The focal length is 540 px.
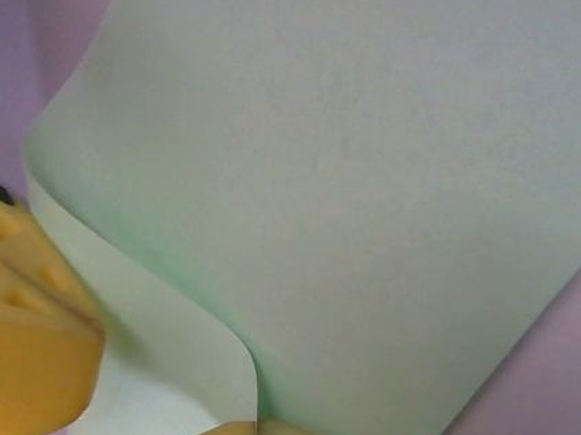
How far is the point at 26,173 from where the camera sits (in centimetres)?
12.7

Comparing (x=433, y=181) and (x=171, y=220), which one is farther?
(x=171, y=220)

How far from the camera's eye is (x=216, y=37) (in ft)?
0.324

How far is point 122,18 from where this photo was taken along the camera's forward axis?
0.112 meters

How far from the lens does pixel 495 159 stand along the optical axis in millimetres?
74

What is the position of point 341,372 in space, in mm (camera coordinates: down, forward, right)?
(25, 85, 8)

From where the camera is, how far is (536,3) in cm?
7.2

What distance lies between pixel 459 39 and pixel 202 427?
0.257ft

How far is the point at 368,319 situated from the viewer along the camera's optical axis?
83 mm

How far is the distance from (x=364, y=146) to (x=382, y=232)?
1.3 cm

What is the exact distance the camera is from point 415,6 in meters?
0.080

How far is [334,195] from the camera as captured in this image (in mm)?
86

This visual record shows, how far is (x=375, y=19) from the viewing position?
83mm

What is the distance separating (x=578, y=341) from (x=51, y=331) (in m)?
0.069

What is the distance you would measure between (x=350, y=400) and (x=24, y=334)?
0.163ft

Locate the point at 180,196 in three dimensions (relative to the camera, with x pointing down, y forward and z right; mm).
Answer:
(-4, 103, -21)

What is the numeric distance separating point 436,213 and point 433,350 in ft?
0.065

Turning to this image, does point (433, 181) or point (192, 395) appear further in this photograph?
point (192, 395)

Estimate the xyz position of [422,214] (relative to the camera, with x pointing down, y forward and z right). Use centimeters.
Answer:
(0.0, 7.9, 1.9)

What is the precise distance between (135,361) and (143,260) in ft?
0.069
